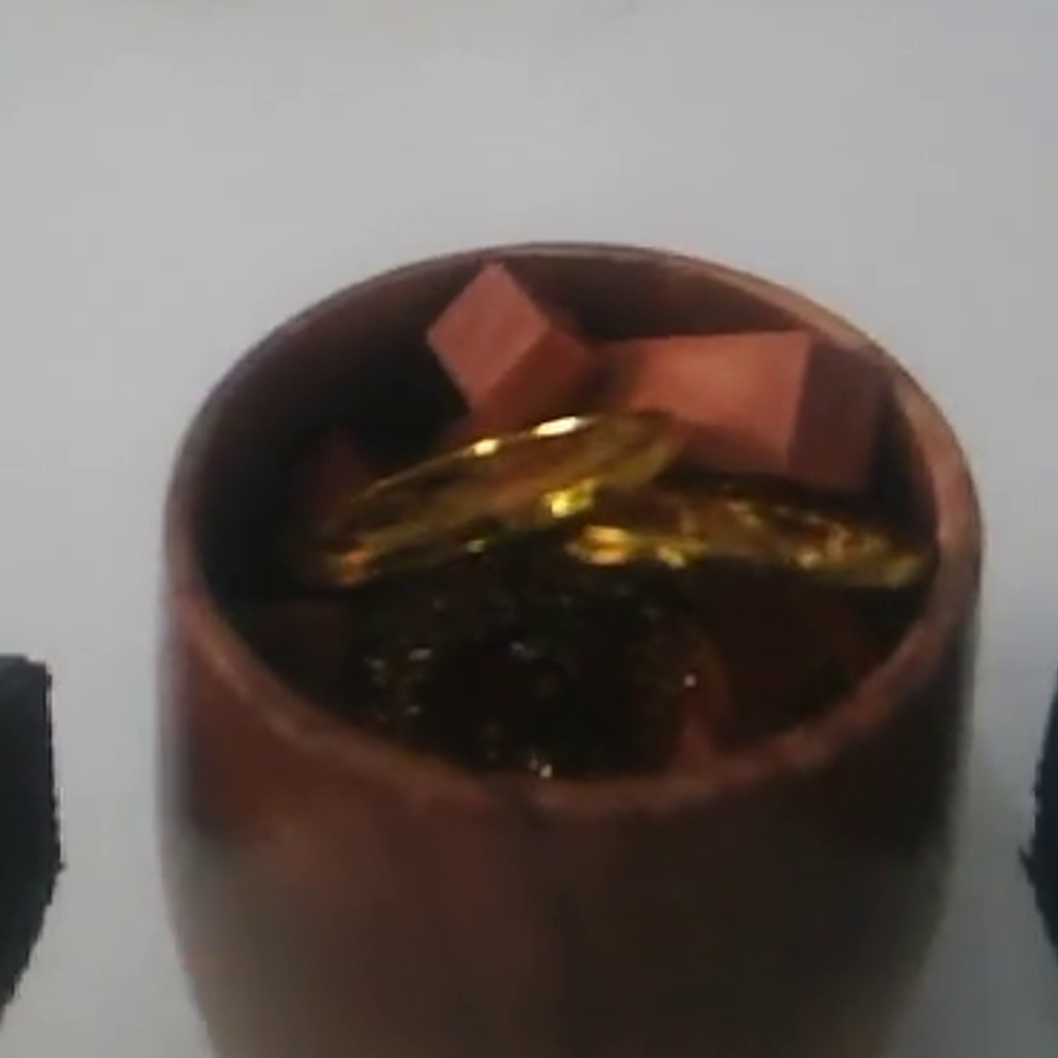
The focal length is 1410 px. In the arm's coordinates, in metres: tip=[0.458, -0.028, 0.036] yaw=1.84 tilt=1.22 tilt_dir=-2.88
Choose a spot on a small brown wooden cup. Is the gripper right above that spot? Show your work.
Small brown wooden cup: pixel (573, 886)
Where the gripper would land: (523, 1041)
Gap right in the image ≈ 0.000 m
Gap up in the image ≈ -0.022 m (as if seen from straight overhead; perspective puts the point's pixel above the landing spot)
Image right, in the arm's axes = (cos(yaw), sin(yaw)) = (cos(1.84), sin(1.84)) = (-0.266, 0.964)
Image up, in the arm's axes = (-sin(yaw), cos(yaw)) = (-0.964, -0.266)
Move = gap right * image right + gap up * image up = 0.000 * (-0.266, 0.964) + (-0.022) * (-0.964, -0.266) = (0.021, 0.006) m
New position = tip + move = (0.458, -0.028) + (0.021, 0.006) = (0.479, -0.022) m
Distance to move = sqrt(0.021^2 + 0.006^2) = 0.022 m
Lined up (within 0.02 m)? 0.022 >= 0.02, so no
